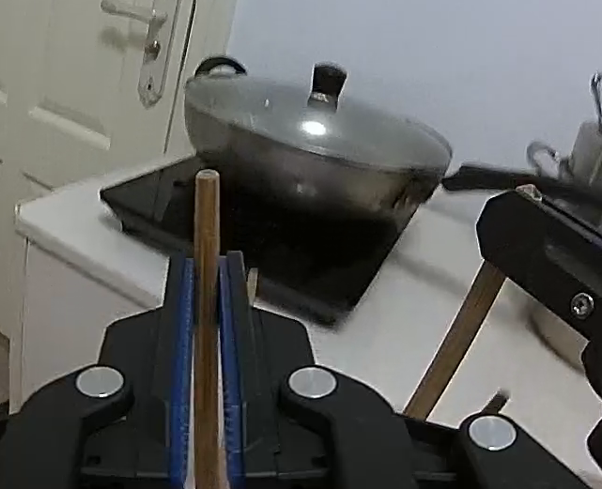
Depth to the spot at pixel [367, 404], please. (in inches)
3.1 inches
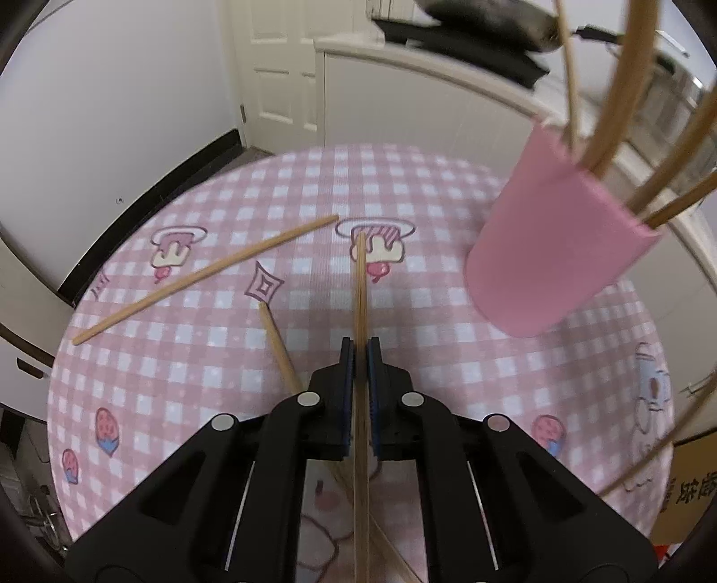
Depth to the spot at pixel [226, 107], please. (in inches)
47.9 inches
